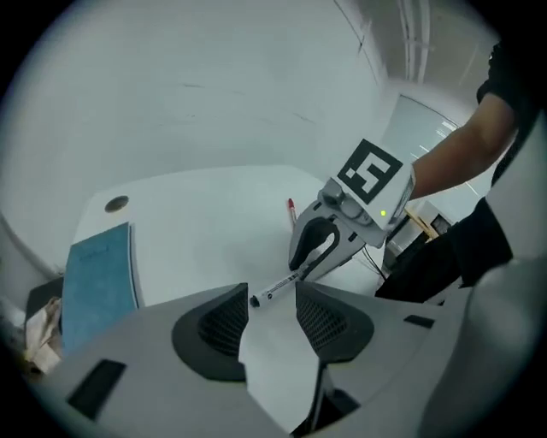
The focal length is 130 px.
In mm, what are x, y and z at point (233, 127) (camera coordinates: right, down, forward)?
(-198, -473, 558)

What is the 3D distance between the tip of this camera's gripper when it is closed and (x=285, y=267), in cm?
10.1

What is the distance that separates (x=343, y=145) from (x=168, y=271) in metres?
1.93

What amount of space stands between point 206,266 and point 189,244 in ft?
0.17

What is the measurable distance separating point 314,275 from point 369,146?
167 millimetres

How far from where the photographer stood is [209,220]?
243 mm

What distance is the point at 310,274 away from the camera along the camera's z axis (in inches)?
6.55

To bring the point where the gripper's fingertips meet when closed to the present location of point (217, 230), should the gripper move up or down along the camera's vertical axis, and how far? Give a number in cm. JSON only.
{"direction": "up", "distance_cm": 3.4}

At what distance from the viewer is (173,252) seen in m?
0.17

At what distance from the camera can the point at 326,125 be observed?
982mm

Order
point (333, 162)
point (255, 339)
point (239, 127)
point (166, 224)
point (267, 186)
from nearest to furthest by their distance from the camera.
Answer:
point (255, 339), point (166, 224), point (267, 186), point (239, 127), point (333, 162)

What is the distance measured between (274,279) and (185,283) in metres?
0.13

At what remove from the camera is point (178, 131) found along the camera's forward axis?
410 millimetres

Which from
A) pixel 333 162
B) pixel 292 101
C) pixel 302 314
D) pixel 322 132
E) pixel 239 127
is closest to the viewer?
pixel 302 314

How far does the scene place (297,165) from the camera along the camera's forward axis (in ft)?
3.53

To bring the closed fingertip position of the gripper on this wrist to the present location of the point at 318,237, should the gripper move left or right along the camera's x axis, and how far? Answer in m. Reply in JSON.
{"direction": "right", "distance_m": 0.068}

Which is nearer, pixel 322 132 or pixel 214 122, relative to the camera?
pixel 214 122

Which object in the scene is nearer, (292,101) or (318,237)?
(318,237)

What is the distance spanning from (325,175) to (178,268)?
5.655 feet

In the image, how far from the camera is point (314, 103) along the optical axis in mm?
746

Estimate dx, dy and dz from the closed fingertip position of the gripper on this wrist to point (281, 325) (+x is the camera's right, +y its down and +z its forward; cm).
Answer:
(0.3, 7.9, 2.6)

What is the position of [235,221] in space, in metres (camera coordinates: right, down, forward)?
(-0.077, 0.002, 0.259)

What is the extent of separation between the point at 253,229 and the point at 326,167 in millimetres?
1504

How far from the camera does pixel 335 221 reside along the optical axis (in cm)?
16.2

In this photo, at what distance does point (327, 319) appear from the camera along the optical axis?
0.199ft

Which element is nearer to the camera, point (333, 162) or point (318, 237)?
point (318, 237)

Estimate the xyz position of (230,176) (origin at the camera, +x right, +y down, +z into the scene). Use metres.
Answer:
(-0.144, -0.148, 0.416)
